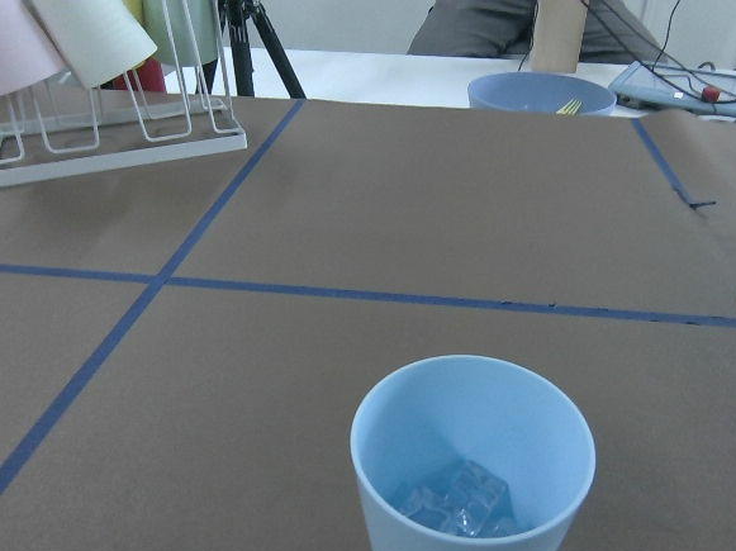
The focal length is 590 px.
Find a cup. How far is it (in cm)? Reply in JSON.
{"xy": [485, 411], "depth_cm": 22.4}
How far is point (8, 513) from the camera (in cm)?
25.6
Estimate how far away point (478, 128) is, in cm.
65.9
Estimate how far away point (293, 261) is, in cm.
42.6
